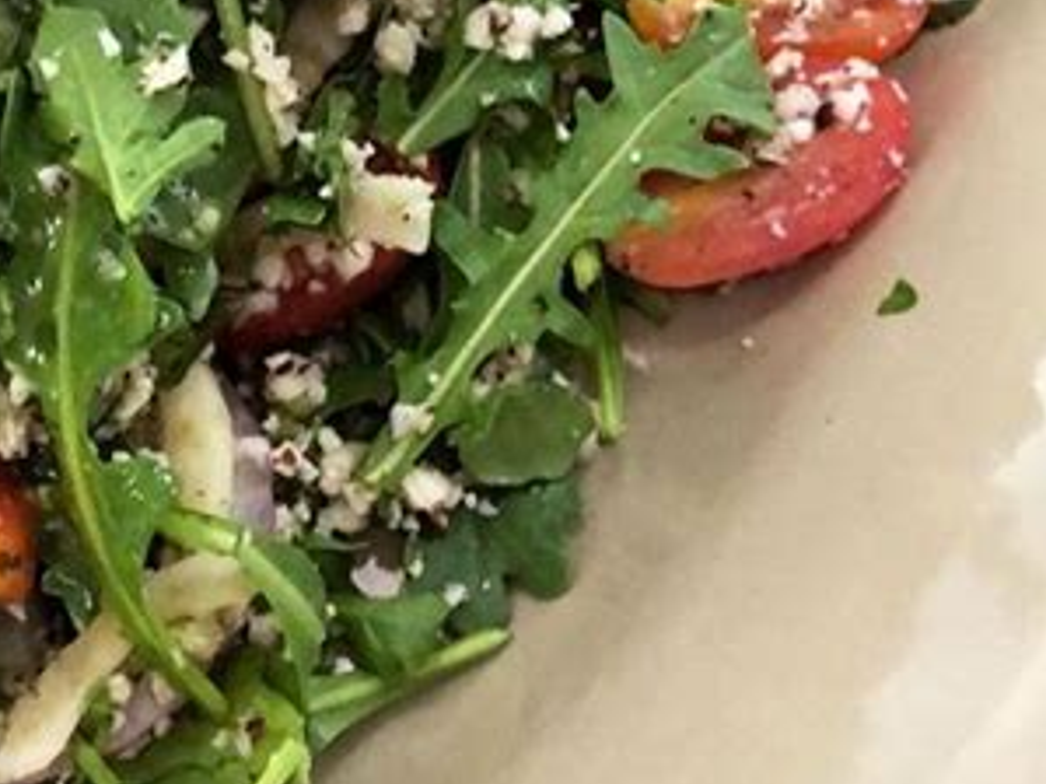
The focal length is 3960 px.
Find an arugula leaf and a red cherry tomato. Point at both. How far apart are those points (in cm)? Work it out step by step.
Arugula leaf: pixel (71, 369), depth ≈ 34.7 cm
Red cherry tomato: pixel (781, 194), depth ≈ 38.2 cm
Offset in the image plane ≈ 6.8 cm
Depth offset = 38.2 − 34.7 = 3.5 cm
Distance = √(offset in the image plane² + depth offset²) = √(6.8² + 3.5²) = 7.6 cm
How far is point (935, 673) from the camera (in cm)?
35.8
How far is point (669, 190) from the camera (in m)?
0.383
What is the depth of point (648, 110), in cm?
37.1
